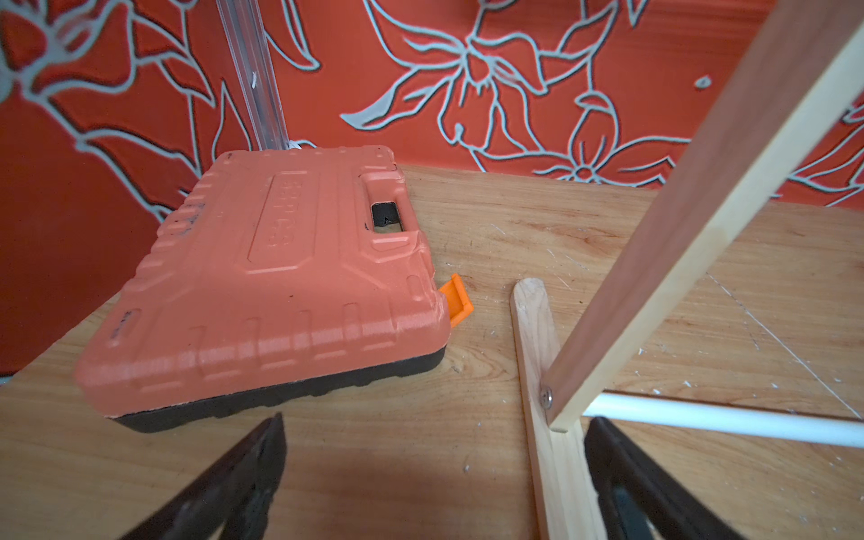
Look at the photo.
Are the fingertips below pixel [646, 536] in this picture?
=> No.
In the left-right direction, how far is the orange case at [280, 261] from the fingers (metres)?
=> 0.106 metres left.
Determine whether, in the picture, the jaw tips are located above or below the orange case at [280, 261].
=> Below.
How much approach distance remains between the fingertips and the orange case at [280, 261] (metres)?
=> 0.120 metres.
